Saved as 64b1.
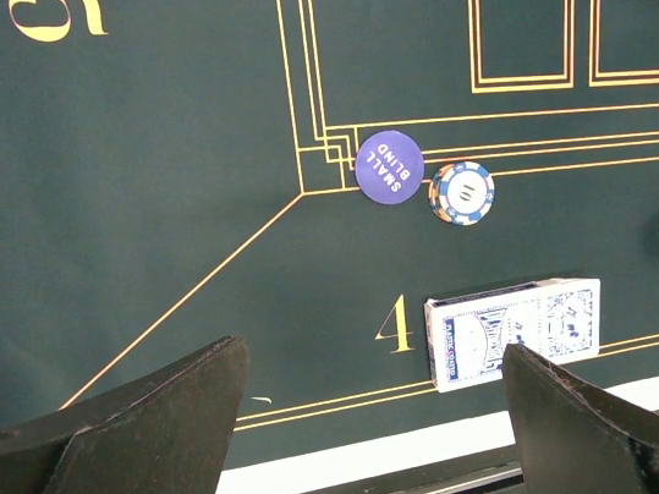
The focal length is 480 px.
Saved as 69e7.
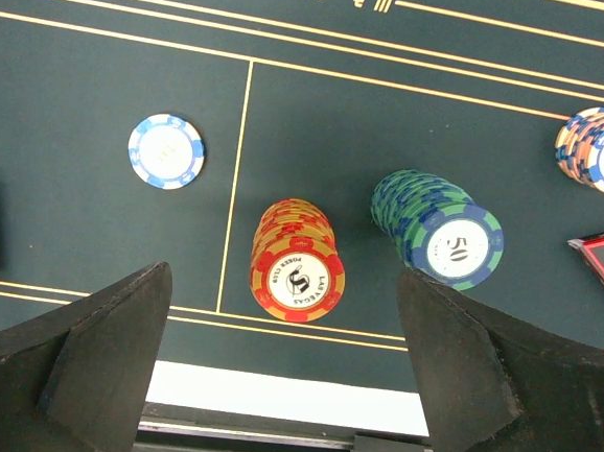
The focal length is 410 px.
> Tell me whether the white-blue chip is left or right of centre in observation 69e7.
Left.
